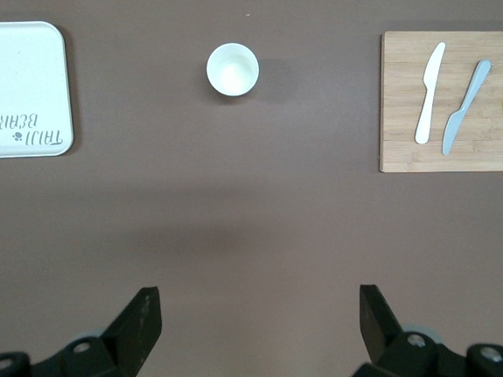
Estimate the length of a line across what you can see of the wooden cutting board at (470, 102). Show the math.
Real size ≈ 23.7 cm
Edge pixels: (470, 31), (470, 171)
Apparent size = 171 - 31 = 140 px
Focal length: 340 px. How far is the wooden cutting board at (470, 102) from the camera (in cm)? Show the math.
Distance from the camera = focal length * real size / apparent size = 340 * 23.7 / 140 = 57.6 cm
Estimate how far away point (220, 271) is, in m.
0.610
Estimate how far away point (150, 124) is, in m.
0.582
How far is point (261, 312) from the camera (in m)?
0.620
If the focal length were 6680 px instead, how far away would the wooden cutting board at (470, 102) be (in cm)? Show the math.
Distance from the camera = focal length * real size / apparent size = 6680 * 23.7 / 140 = 1130.8 cm
